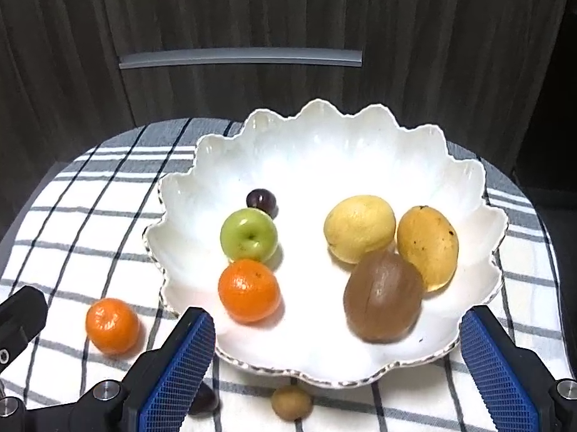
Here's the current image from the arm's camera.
If the tangerine at pixel 112,325 were nudged slightly rightward in the image, would it get farther sideways from the mango? No.
A vertical partition drawn in the image halfway between the tangerine at pixel 112,325 and the lemon splits the picture in two. Which part holds the tangerine at pixel 112,325: right or left? Left.
Would shifting the kiwi a little to the right in the picture bring it closer to the green apple there? No.
If the image were cropped to keep only x >= width / 2, would the mango be cut out? No.
If this photo were rotated 90 degrees counterclockwise, would the lemon be above or below the green apple? Above.
Would pulling the kiwi to the left bring it closer to the centre of the photo? Yes.
